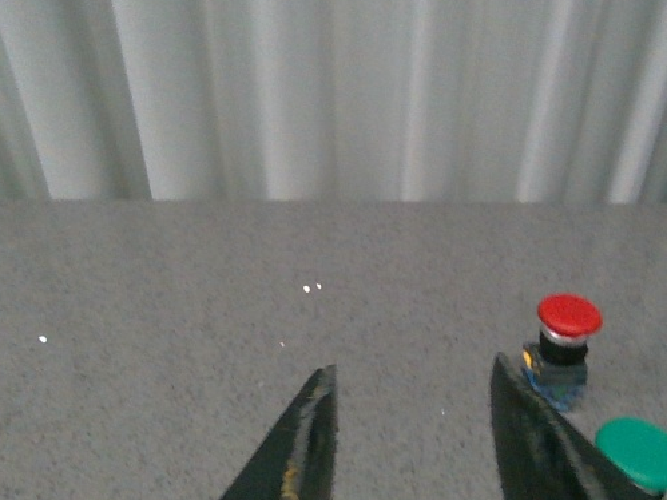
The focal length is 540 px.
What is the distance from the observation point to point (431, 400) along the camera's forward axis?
0.36 m

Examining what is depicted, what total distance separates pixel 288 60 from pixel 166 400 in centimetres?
37.9

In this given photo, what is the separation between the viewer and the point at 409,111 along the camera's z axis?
1.960 ft

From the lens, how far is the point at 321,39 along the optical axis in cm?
58.3

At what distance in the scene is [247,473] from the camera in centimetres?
6.9

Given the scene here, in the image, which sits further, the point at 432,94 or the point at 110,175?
the point at 110,175

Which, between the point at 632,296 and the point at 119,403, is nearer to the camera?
the point at 119,403

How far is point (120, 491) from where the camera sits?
310 millimetres

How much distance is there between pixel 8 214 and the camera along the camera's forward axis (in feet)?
2.14

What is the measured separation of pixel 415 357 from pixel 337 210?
10.83 inches

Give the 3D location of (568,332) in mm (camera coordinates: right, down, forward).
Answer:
(142, 50, 314)

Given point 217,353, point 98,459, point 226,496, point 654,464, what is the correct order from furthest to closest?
point 217,353 → point 98,459 → point 654,464 → point 226,496

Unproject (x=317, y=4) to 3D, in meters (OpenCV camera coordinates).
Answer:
(-0.016, -0.257, 0.566)

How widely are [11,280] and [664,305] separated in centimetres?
60.3

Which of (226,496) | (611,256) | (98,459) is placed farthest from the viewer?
(611,256)

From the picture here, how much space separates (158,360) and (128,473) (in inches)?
4.08

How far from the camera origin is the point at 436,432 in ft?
1.11

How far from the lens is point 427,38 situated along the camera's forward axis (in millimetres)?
558

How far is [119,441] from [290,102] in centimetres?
39.8

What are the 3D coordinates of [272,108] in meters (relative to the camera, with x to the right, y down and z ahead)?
(-0.068, -0.157, 0.604)

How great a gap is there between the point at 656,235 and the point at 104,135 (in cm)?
64.8

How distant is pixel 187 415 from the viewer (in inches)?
14.22

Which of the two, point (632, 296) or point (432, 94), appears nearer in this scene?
point (632, 296)
